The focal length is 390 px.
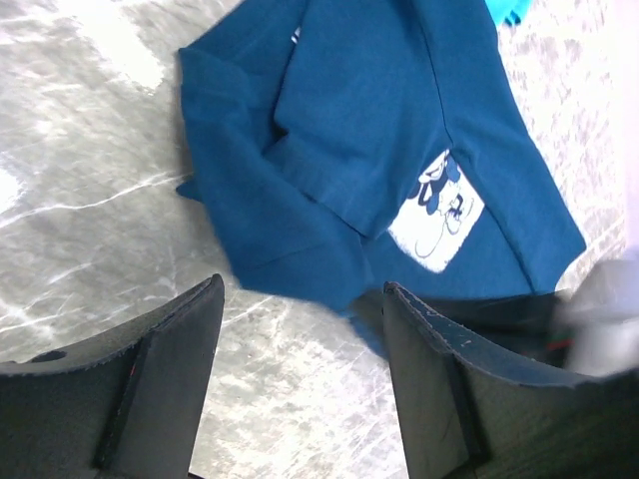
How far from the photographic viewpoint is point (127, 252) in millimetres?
272

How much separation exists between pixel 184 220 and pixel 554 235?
1.706 feet

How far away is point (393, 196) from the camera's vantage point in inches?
14.55

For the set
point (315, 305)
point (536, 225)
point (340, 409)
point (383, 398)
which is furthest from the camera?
point (536, 225)

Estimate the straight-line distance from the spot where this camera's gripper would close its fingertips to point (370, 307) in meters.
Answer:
0.107

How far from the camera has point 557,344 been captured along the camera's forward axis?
0.184 metres

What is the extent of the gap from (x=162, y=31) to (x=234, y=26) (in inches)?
1.83

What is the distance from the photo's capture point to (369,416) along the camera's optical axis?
0.481 m

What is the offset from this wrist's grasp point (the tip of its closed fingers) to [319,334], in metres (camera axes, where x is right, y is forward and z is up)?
(0.008, 0.244, -0.076)

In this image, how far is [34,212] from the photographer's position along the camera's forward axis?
0.236 m

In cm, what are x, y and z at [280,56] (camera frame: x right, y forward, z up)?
(-2.7, 27.9, 13.3)

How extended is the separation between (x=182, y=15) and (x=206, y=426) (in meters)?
0.332

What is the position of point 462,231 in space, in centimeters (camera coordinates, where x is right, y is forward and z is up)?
(17.0, 45.9, 1.3)

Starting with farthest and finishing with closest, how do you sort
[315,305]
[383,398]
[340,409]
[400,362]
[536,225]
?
[536,225]
[383,398]
[340,409]
[315,305]
[400,362]

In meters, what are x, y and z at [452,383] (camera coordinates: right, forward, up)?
(0.025, 0.073, -0.027)

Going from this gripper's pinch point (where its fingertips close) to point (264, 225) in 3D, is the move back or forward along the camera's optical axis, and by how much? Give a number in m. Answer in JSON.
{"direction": "forward", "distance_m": 0.096}

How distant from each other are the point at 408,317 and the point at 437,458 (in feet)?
0.118

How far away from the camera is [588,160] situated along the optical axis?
0.569 metres

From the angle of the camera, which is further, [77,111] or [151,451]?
[77,111]

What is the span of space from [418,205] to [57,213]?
31.3 cm

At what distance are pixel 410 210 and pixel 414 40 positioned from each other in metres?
0.156

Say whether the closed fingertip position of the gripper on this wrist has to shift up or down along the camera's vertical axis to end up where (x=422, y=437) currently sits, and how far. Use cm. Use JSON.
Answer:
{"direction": "down", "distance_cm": 2.9}

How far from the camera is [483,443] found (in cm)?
6.2

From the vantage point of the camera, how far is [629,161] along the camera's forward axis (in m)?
0.622

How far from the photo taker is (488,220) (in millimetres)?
479

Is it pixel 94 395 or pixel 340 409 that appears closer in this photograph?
pixel 94 395

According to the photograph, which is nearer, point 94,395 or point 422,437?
point 94,395
